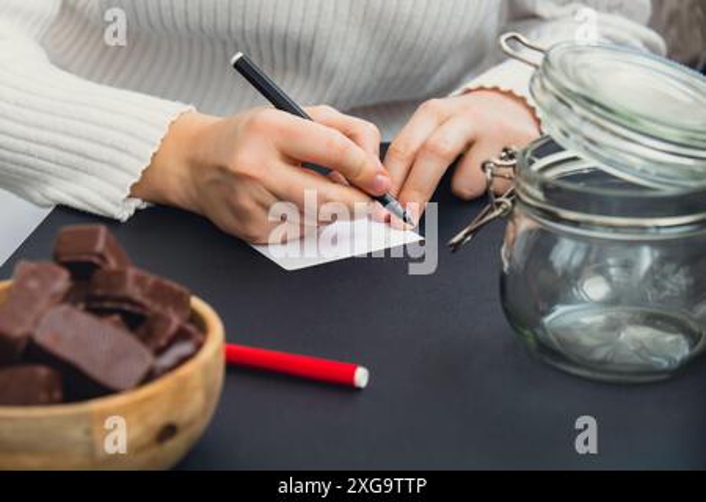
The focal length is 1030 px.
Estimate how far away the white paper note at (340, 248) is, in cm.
77.4
